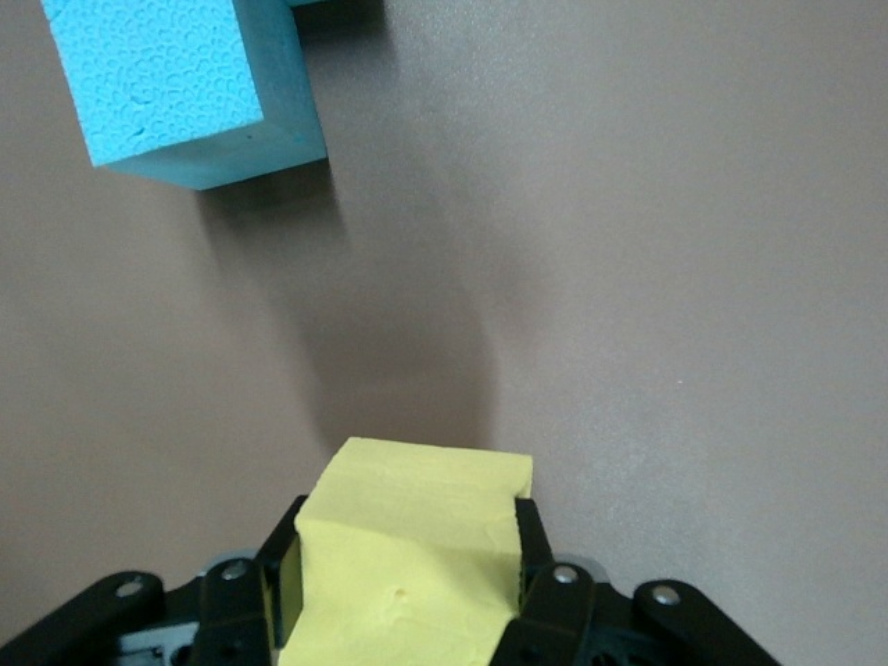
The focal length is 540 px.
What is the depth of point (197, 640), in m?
0.09
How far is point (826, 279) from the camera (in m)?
0.21
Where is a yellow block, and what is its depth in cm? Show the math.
Pixel: (408, 527)
Edges: (302, 549), (519, 572)
Size in the image = √((519 - 302)² + (572 - 549)²) = 218 px
Real size ≈ 5.2 cm
Depth = focal length · real size / size in the image = 540 · 5.2 / 218 = 12.9 cm
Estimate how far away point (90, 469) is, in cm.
25.4
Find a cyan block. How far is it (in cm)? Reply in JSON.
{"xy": [192, 90], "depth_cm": 16.1}
